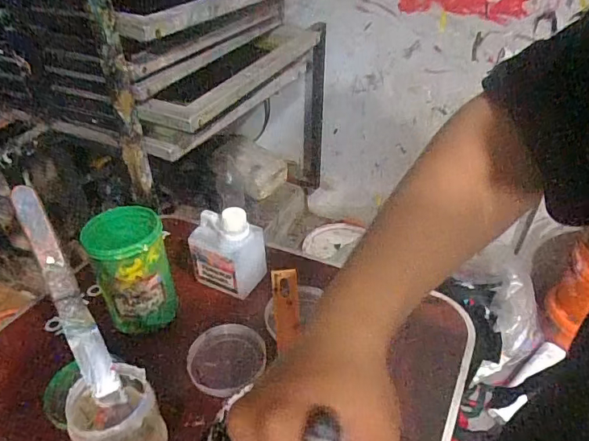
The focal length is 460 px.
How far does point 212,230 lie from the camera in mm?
646

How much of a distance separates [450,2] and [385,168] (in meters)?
0.598

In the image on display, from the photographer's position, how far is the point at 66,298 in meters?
0.453

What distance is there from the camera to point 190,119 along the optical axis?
0.790 metres

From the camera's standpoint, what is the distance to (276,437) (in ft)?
0.613

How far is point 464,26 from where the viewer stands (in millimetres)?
1305

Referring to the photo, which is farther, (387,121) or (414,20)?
(387,121)

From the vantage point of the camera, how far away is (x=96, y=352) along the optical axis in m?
0.470

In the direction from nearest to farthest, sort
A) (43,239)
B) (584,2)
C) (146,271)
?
(43,239)
(146,271)
(584,2)

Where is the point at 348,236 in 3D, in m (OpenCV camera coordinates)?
(0.219, 0.067, 1.854)

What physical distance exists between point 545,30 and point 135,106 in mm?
1080

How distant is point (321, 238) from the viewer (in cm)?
181.4

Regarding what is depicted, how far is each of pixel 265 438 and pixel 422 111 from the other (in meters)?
1.440

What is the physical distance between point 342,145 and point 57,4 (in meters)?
1.125

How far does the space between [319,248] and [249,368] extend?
3.970ft

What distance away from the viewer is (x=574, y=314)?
4.288 ft

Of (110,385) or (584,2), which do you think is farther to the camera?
(584,2)

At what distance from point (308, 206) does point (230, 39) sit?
3.172 ft

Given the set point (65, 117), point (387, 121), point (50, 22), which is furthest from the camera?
point (387, 121)

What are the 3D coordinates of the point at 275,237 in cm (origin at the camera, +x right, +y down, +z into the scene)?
(-7.3, 6.8, 178.3)

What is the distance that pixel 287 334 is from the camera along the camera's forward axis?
423 mm

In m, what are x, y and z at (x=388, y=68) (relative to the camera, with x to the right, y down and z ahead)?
(0.305, -0.491, 1.477)

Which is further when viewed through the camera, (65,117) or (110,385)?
(65,117)
